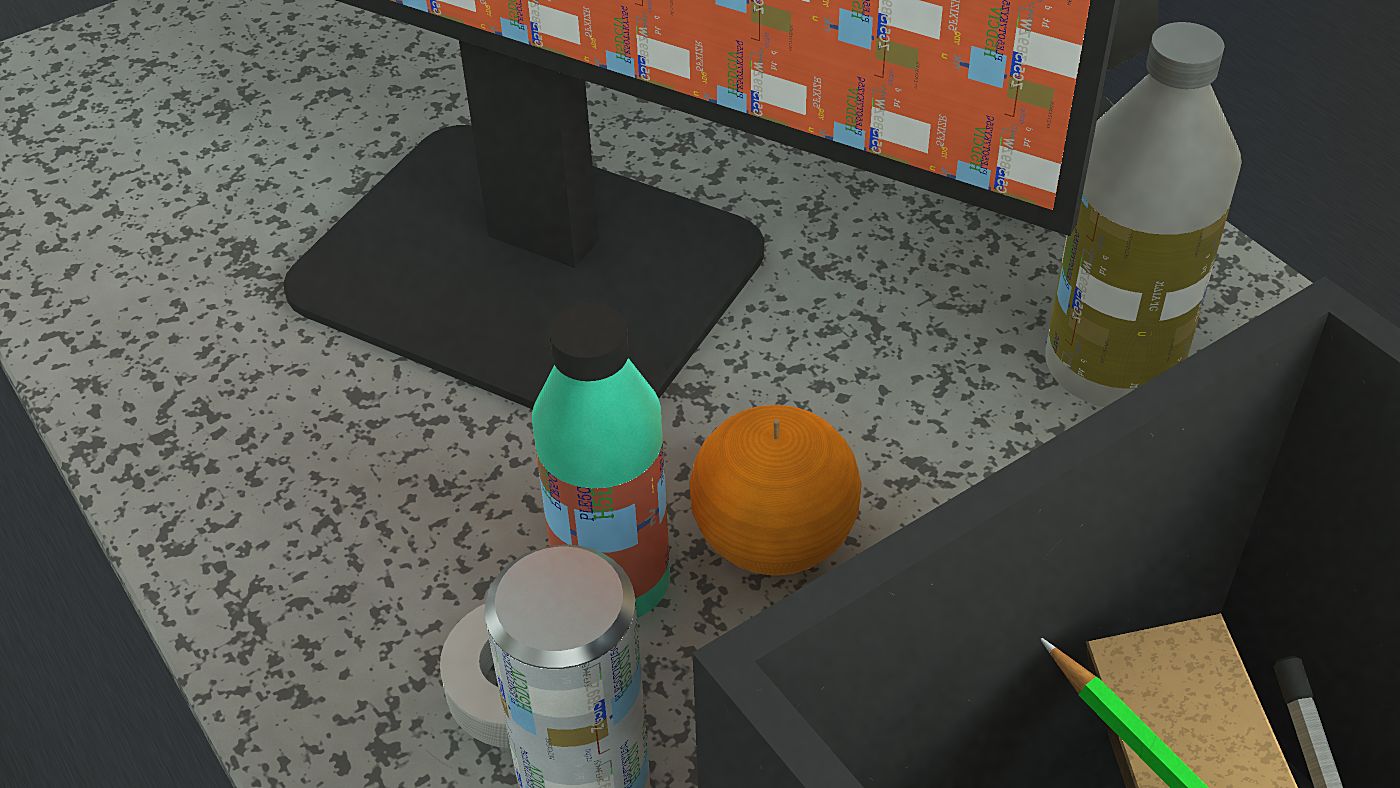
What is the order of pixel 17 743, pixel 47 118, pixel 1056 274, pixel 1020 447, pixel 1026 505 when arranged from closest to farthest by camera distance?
pixel 1026 505, pixel 1020 447, pixel 1056 274, pixel 47 118, pixel 17 743

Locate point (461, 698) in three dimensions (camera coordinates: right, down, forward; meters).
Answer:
(-0.099, 0.126, 0.687)

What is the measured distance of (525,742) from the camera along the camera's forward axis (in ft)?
2.004

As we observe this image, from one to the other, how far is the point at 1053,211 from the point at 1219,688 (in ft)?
0.735

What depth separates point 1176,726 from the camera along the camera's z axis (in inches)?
20.92

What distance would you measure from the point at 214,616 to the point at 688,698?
0.217m

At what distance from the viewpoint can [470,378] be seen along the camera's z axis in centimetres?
83.0

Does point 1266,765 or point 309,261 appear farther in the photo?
point 309,261

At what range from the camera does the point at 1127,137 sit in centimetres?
72.0

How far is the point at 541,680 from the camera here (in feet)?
1.875

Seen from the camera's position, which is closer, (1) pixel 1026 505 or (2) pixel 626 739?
(1) pixel 1026 505

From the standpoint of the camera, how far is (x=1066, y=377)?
820mm

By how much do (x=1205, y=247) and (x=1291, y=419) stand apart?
17.8 centimetres

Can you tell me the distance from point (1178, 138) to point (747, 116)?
0.186 metres

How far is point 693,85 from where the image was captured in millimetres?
733

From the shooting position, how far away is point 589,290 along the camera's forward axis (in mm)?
867

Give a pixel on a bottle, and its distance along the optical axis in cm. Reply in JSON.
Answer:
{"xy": [603, 450], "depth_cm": 65.2}

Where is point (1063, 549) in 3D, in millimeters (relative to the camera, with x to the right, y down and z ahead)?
(118, 51, 537)
